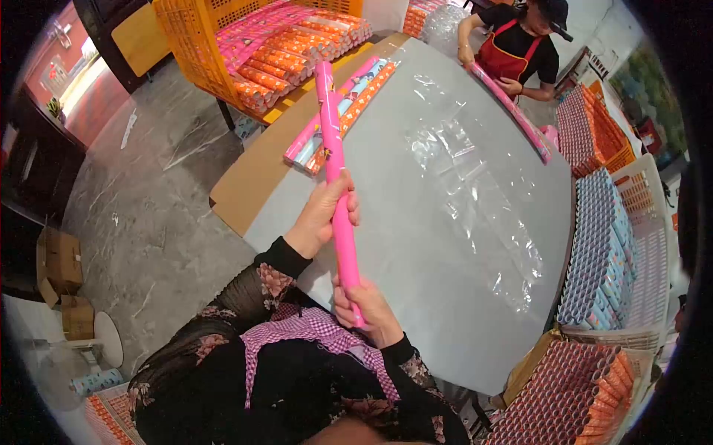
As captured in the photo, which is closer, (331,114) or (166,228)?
(331,114)

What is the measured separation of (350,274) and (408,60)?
726 mm

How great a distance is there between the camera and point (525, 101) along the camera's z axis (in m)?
1.46

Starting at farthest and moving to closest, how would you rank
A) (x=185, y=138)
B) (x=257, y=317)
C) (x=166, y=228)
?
(x=185, y=138)
(x=166, y=228)
(x=257, y=317)

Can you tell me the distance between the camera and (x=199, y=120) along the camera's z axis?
3.441 ft

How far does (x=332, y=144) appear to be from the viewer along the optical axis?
0.35m

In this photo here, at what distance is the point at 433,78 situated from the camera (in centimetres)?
62.4

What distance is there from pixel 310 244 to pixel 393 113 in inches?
17.73

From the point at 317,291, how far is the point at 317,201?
0.697ft

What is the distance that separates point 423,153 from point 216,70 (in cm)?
60.2

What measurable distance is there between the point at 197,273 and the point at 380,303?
908 millimetres

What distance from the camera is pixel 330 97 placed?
347mm

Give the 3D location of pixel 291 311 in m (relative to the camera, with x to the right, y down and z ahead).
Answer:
(-0.124, 0.201, 0.473)

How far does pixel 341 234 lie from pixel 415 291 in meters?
0.24

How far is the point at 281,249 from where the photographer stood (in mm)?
356

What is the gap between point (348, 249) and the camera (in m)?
0.35

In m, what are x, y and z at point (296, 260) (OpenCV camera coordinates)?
(-0.081, 0.064, 0.362)

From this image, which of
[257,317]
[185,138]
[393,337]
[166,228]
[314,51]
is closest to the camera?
[257,317]

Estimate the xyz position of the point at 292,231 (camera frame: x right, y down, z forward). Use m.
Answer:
(-0.083, 0.016, 0.348)

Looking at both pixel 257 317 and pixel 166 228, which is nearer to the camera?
pixel 257 317

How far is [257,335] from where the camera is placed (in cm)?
25.0

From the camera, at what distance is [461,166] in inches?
21.12
